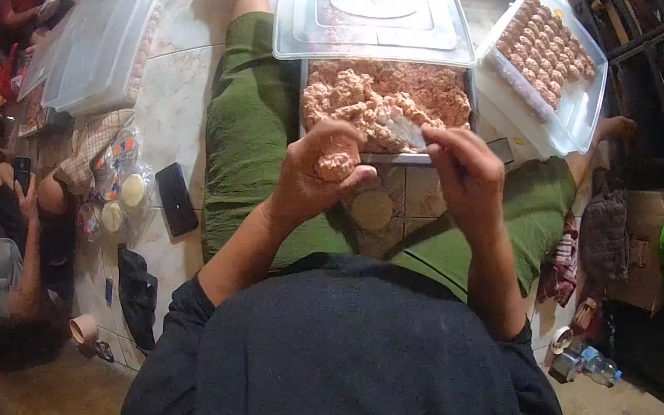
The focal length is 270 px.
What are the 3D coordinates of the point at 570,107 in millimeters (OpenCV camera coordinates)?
(527, -217, 391)

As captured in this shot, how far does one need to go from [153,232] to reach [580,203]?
1120mm

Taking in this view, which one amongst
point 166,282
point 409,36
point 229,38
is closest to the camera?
point 409,36

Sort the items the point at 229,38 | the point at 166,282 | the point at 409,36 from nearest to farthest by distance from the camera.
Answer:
the point at 409,36 < the point at 229,38 < the point at 166,282

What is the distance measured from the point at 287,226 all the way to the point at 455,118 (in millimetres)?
345

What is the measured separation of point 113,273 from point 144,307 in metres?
0.141

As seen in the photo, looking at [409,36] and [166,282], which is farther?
[166,282]

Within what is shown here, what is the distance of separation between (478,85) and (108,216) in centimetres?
89.6

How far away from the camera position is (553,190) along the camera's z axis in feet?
1.349

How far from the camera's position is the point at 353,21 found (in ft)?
1.265

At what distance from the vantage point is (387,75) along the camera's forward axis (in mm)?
397

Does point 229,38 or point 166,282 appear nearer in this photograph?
point 229,38

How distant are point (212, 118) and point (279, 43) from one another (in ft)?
0.540

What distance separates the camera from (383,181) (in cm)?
51.8

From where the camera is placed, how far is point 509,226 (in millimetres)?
406

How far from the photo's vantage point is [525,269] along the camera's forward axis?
15.20 inches

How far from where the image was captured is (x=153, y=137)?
0.530m

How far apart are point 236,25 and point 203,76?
148 mm

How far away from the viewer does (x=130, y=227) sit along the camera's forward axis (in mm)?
534

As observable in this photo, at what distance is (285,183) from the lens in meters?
0.259

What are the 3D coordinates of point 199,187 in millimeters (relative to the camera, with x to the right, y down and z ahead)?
(-288, -42, 536)

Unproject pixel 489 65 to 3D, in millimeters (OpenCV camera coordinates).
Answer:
(288, -260, 384)
